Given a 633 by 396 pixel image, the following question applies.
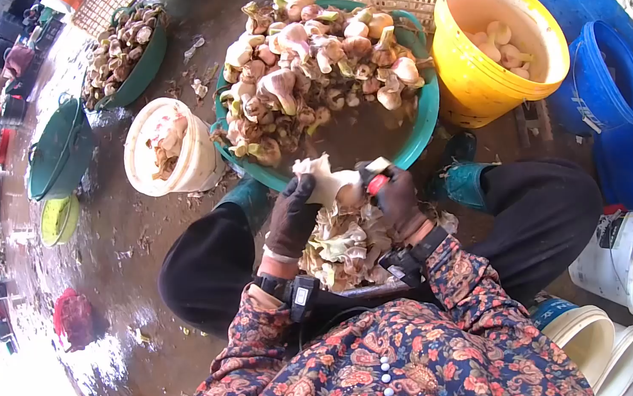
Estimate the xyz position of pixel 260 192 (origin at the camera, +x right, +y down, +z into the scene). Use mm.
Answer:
(-124, -12, 572)

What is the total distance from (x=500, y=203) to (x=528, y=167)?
8.3 centimetres

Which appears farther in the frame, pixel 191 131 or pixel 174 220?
pixel 174 220

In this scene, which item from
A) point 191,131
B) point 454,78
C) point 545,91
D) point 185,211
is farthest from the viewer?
point 185,211

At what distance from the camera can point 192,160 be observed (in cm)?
58.6

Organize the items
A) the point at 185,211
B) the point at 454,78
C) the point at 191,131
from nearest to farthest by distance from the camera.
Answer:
the point at 454,78
the point at 191,131
the point at 185,211

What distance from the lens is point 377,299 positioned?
0.524 metres

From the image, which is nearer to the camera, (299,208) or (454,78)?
(299,208)

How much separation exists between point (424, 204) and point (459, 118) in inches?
10.13

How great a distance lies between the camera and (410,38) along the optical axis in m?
0.530

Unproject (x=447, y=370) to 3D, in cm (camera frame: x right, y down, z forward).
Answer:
(10.3, 14.0, 15.9)

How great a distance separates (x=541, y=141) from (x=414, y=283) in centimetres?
65.8

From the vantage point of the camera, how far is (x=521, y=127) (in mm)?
597

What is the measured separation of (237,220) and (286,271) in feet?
0.560

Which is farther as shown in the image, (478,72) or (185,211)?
(185,211)

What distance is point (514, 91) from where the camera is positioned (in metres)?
0.348

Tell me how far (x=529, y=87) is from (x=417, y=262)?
1.230 feet

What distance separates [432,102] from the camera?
52.8 centimetres

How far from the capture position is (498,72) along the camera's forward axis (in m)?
0.332

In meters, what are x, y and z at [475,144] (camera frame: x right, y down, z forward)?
(0.431, -0.150, 0.615)

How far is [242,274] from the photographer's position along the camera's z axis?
0.468m

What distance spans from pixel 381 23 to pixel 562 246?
56.6cm

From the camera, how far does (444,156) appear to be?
2.051 ft
